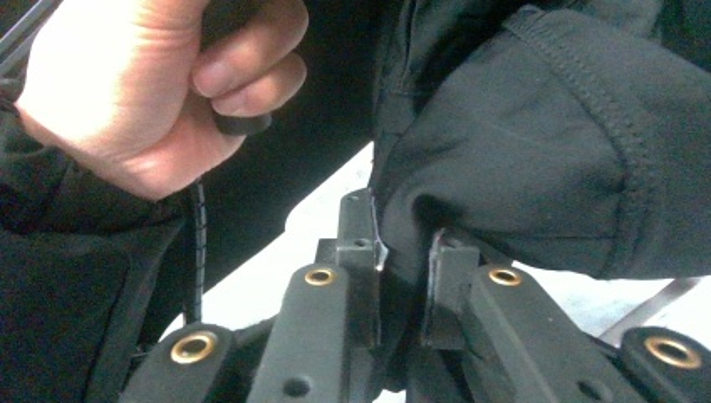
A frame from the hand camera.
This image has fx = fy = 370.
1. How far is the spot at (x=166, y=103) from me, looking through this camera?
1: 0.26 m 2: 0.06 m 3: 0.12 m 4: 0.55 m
3
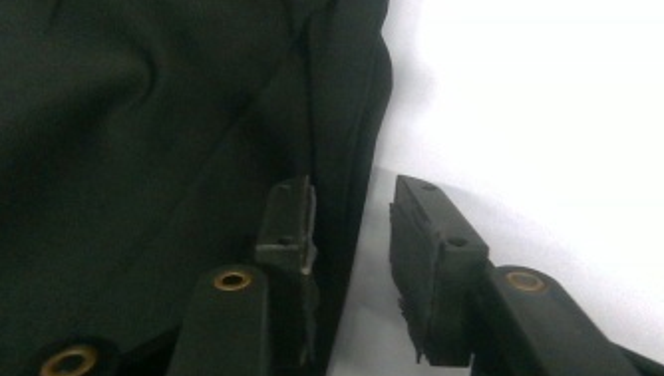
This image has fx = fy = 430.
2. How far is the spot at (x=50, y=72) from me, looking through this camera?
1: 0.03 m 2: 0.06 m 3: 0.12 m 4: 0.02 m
3
